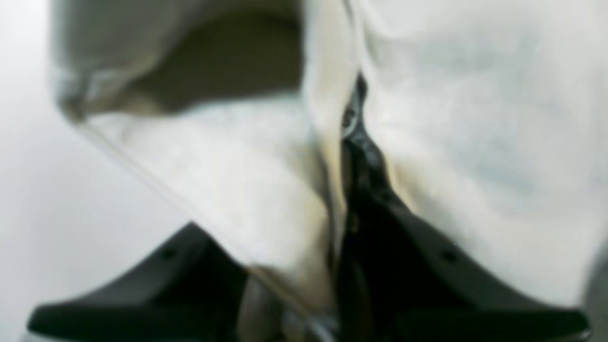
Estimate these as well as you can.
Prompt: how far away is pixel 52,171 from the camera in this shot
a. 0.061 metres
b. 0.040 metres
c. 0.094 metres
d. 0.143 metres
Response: c

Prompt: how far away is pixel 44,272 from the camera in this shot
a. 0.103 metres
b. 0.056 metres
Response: a

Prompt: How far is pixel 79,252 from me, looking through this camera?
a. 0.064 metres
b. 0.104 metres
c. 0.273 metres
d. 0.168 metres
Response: b

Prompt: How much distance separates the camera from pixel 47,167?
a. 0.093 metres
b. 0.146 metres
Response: a

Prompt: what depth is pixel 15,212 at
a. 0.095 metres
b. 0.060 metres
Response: a

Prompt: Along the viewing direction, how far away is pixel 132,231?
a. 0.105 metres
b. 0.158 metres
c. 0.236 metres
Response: a

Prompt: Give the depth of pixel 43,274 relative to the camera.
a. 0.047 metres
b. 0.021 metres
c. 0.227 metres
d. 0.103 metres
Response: d

